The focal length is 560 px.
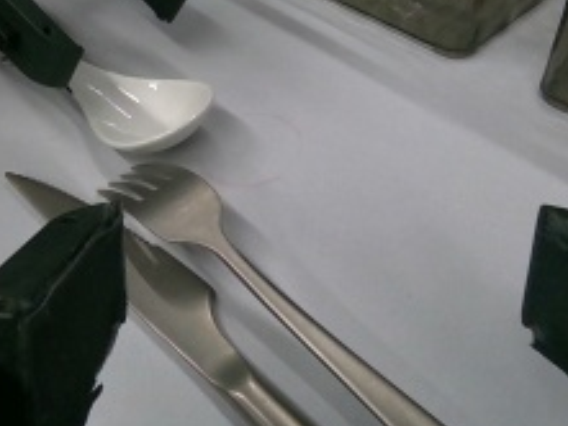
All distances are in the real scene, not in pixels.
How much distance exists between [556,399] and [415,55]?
14.9 cm

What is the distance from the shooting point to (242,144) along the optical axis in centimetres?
21.3

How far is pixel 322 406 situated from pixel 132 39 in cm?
19.9

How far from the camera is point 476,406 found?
144 millimetres

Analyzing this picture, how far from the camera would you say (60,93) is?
244 mm

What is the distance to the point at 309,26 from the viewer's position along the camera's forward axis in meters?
0.26

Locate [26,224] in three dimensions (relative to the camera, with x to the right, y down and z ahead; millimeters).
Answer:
(-92, 4, 197)

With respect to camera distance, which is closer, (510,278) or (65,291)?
(65,291)

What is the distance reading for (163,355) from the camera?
16.1 centimetres

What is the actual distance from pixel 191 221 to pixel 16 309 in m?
0.11

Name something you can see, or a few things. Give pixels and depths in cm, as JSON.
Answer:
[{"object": "spoon", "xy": [142, 109], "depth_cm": 21.6}, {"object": "fork", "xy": [240, 257], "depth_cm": 17.4}]

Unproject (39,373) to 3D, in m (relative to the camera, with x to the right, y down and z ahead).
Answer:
(-0.029, 0.019, 0.066)

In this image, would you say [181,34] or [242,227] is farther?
[181,34]

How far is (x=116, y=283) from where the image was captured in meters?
0.09

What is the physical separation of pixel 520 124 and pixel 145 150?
0.14 meters

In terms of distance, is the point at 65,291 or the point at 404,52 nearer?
the point at 65,291

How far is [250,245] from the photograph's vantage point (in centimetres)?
18.3

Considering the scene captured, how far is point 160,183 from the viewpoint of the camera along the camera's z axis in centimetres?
18.3
